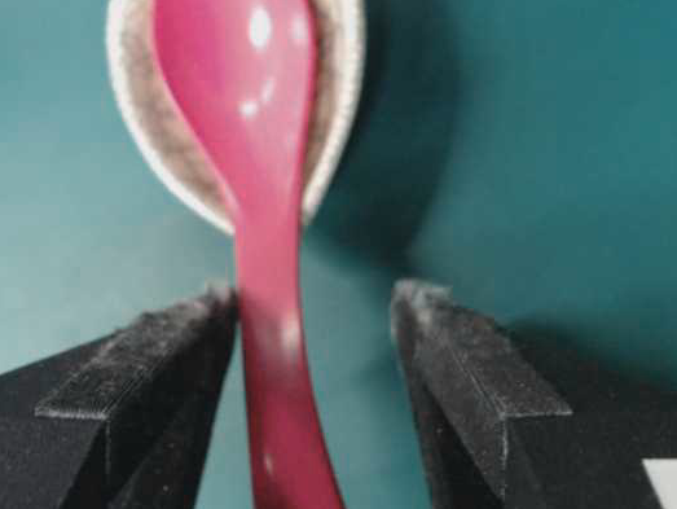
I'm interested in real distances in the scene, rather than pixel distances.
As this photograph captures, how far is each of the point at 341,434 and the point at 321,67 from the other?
8.4cm

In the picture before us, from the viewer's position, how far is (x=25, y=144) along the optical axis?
24.3 centimetres

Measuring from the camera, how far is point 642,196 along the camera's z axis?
0.184 m

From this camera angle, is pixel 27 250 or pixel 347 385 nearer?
pixel 347 385

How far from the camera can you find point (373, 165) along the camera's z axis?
0.676 ft

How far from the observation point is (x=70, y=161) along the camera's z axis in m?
0.236

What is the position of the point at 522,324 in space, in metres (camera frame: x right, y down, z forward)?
(0.040, 0.015, 0.185)

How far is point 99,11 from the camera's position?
0.246 metres

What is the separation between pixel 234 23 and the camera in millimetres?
199

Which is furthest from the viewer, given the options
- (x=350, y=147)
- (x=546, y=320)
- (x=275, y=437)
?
(x=350, y=147)

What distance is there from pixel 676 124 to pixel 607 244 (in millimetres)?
30

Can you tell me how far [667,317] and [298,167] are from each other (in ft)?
0.274

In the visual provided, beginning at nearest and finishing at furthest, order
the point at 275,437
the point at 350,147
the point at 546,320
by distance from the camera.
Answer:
the point at 275,437, the point at 546,320, the point at 350,147

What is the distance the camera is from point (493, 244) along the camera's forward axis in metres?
0.192

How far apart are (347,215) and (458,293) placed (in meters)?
0.034

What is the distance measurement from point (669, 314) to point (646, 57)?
5.8 centimetres

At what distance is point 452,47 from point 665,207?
0.209 feet

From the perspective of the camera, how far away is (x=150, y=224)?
22.2 cm

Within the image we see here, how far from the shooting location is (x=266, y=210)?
178 mm

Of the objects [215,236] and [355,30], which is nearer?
[355,30]

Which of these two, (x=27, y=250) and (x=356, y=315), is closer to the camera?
(x=356, y=315)

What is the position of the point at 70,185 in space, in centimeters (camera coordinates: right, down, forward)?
(-7.5, -1.9, 23.4)

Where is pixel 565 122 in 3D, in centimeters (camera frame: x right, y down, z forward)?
(5.2, -3.0, 19.3)
